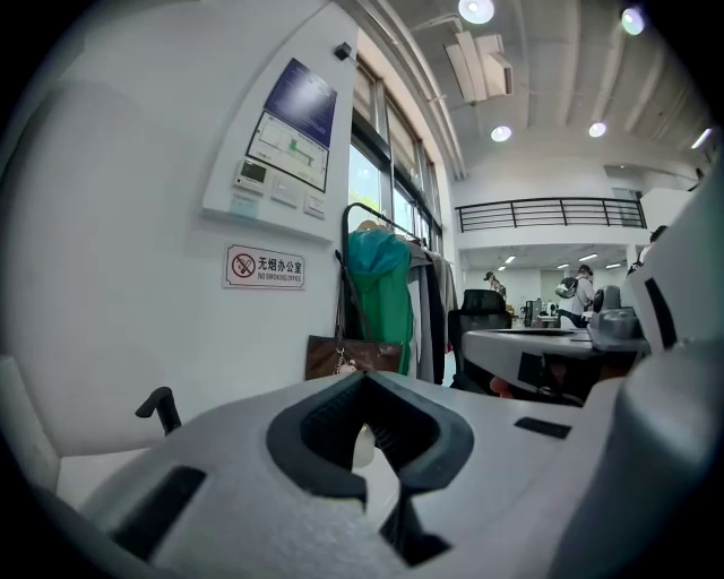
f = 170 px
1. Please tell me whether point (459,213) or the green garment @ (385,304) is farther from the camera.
point (459,213)
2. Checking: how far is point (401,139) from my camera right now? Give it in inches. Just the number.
103.6
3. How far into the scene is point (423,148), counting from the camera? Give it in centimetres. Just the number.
345.4
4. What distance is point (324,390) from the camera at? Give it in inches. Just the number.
3.2
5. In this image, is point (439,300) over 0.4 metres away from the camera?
Yes.
